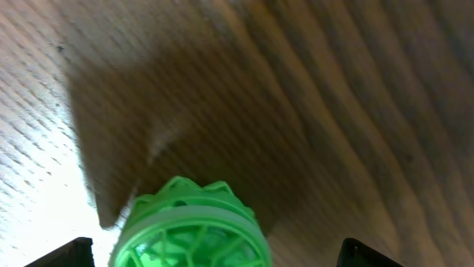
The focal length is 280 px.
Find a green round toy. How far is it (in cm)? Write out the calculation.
Pixel: (189, 263)
Edges: (118, 242), (266, 242)
Apparent size = 266 - 118 = 148 px
Physical size ~ 4.5 cm
Distance = focal length * physical size / apparent size = 280 * 4.5 / 148 = 8.5 cm
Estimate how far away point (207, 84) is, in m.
0.09
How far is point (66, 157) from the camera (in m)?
0.09
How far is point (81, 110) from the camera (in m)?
0.09
